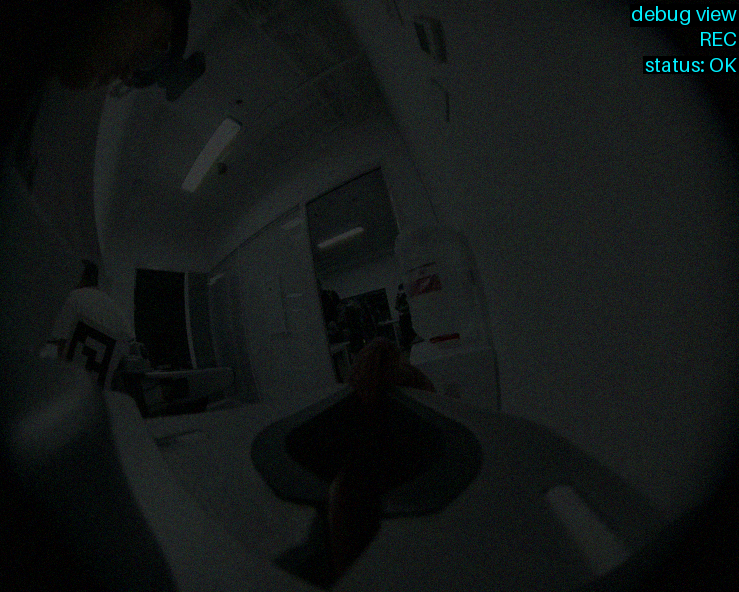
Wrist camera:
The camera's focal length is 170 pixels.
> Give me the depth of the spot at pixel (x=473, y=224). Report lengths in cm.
44.1
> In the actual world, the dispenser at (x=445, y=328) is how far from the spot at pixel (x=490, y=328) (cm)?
15.5
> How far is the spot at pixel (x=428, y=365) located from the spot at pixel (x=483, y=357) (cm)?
17.9
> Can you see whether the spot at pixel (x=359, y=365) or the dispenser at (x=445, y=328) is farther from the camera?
dispenser at (x=445, y=328)
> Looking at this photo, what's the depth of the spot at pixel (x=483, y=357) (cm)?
48.9
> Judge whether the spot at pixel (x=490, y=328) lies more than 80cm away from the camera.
no
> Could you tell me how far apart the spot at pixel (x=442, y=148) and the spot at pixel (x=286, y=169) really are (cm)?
231.0
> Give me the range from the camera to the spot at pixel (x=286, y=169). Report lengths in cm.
185.7
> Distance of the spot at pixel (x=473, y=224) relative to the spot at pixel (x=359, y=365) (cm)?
51.9
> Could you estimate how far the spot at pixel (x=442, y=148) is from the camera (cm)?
42.8
